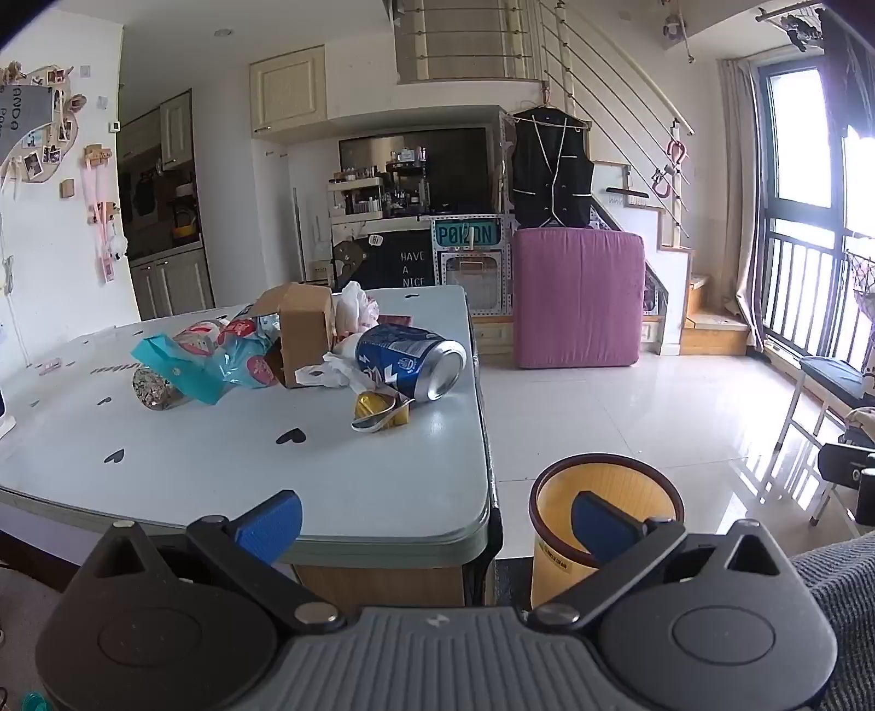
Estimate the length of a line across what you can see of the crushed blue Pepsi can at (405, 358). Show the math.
True span ≈ 10.0 cm
Endpoints: (359, 339), (457, 379)
Span in the image = sqrt((457 - 359)^2 + (379 - 339)^2) = 106 px
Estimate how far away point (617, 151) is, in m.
1.801
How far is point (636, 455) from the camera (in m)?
1.475
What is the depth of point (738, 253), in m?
2.194
